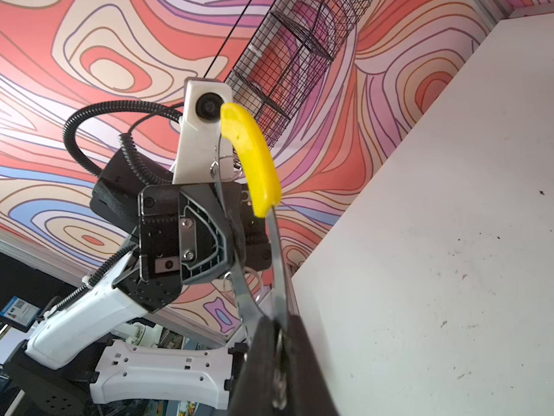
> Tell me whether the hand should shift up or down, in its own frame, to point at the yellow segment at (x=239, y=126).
up
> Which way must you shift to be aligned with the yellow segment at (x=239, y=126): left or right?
left
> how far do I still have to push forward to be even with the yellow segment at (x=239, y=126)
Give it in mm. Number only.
50
